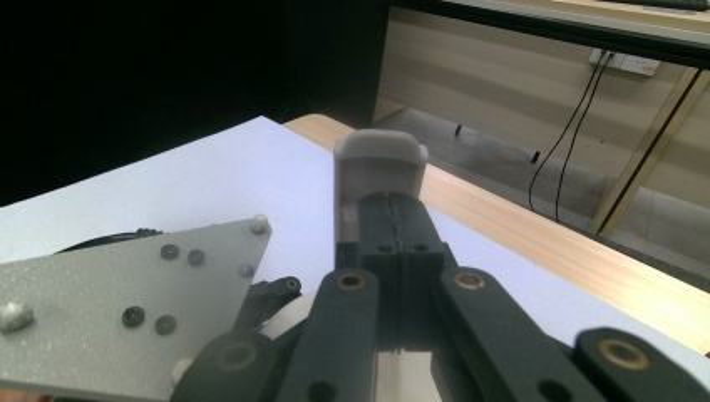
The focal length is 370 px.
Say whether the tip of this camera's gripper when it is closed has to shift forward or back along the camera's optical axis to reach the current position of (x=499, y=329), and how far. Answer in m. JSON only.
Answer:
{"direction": "back", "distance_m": 0.056}

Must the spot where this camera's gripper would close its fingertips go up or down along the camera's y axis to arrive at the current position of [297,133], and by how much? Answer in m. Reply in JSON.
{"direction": "up", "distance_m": 0.104}

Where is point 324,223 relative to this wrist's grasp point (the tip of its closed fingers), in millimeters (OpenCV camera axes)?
(-38, 15, 232)

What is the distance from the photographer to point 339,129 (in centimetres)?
54.1

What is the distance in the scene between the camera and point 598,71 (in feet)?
3.650

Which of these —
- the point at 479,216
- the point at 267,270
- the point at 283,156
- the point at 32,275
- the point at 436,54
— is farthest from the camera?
the point at 436,54

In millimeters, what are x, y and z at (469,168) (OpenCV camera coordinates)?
(542, -151, 1714)

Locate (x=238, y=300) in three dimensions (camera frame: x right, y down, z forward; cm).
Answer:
(-3.1, 2.7, 9.8)

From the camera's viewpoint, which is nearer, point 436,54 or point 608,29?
point 608,29

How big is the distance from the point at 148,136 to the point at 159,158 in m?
0.380

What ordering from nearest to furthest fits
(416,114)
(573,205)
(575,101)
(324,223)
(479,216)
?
(324,223) < (479,216) < (575,101) < (573,205) < (416,114)

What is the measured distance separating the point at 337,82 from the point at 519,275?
973 mm

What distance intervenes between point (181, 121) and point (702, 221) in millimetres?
1905

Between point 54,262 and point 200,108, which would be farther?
point 200,108

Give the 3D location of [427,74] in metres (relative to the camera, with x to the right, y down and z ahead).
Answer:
(0.290, -0.499, 1.439)

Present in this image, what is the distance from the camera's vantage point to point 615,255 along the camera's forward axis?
0.363 m

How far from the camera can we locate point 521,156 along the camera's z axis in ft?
5.926

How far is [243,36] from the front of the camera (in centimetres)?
81.7

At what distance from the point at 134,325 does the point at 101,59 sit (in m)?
0.710

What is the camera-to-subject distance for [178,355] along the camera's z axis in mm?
82

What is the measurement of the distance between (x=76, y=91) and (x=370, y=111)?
3.150 ft

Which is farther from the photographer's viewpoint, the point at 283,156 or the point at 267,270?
the point at 283,156

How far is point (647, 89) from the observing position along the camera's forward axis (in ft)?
3.523

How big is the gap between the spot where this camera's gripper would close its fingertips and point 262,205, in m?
0.269

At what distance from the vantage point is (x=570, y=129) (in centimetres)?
123.5

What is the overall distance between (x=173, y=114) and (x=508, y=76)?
1081 millimetres

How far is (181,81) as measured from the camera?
747mm
